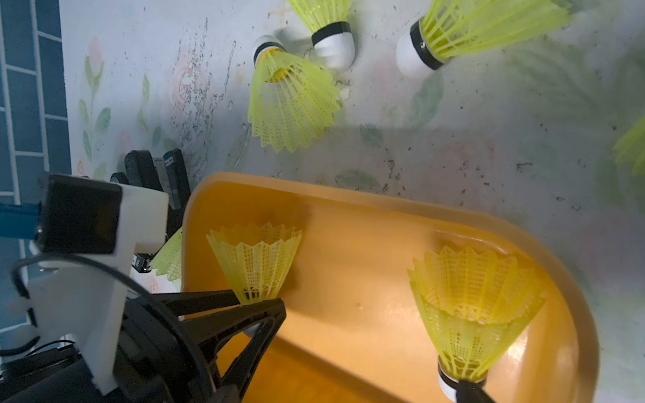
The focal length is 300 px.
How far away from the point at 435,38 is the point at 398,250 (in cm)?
11.8

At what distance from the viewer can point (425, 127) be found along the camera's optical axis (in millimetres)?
191

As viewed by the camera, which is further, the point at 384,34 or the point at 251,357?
the point at 384,34

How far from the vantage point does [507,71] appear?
0.165 metres

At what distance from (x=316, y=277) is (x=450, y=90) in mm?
156

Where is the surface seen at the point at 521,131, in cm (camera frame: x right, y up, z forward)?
(10.9, 3.5, 16.1)

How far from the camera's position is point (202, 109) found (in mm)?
316

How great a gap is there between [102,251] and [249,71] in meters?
0.196

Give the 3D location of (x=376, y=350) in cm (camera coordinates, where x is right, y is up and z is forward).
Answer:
(4.0, -10.3, 21.3)

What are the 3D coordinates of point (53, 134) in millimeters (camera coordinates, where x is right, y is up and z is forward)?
(-478, 109, 568)

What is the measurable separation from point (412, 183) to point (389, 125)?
0.130 feet

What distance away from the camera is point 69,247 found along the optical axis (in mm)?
122

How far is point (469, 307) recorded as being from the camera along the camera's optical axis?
0.168 metres

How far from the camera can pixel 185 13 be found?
32.3 centimetres

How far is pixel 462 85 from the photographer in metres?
0.178

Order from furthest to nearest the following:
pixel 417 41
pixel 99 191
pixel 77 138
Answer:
pixel 77 138
pixel 417 41
pixel 99 191

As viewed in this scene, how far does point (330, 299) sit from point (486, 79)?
0.174m

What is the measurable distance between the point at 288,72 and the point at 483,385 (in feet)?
0.698

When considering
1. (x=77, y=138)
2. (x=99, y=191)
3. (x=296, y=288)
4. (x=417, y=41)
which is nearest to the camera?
(x=99, y=191)

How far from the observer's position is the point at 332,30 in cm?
19.6

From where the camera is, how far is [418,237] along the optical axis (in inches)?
7.55

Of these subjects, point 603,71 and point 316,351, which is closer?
point 603,71
